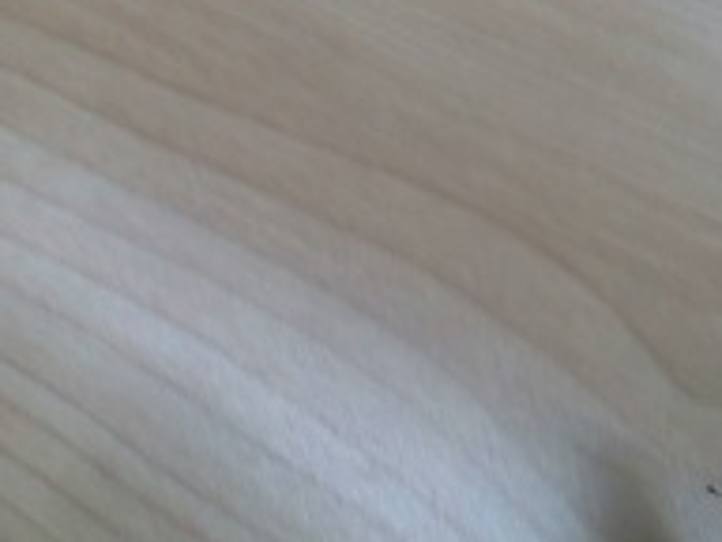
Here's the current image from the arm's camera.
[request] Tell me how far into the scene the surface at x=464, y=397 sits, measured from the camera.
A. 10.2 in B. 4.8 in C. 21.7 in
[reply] B. 4.8 in
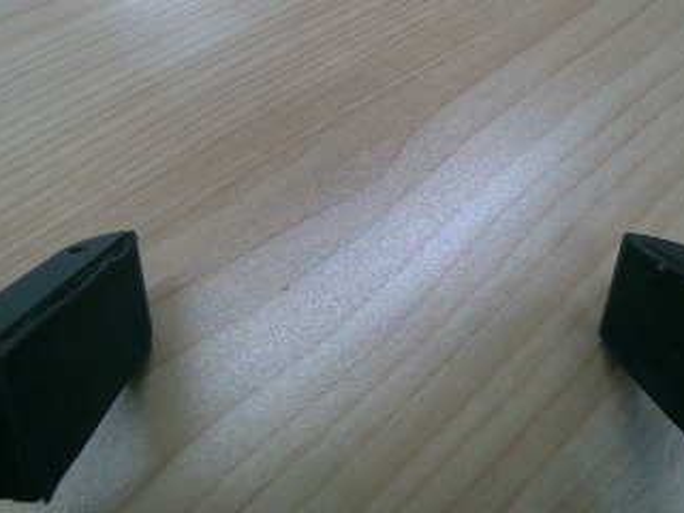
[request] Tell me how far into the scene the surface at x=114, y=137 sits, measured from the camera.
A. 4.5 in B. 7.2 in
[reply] A. 4.5 in
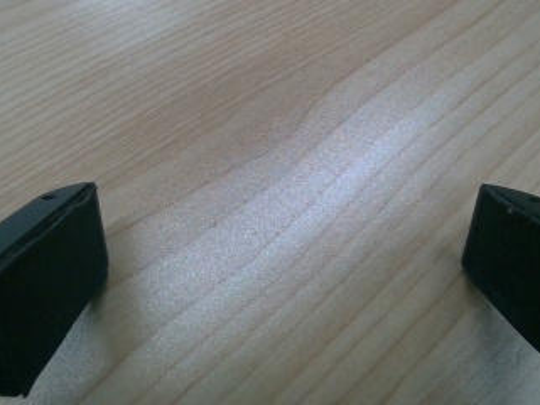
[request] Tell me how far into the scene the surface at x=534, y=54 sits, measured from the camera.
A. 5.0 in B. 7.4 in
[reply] A. 5.0 in
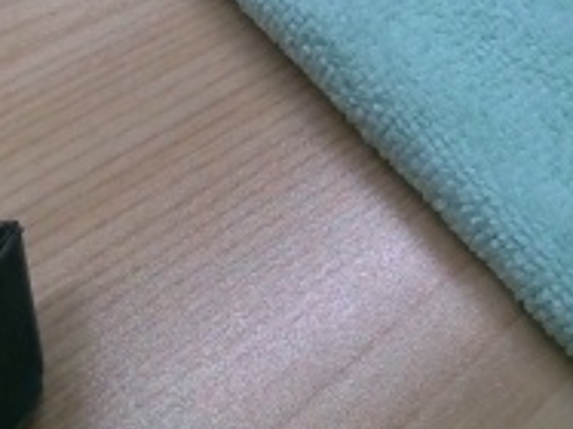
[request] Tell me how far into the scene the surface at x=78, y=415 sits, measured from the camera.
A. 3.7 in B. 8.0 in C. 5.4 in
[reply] A. 3.7 in
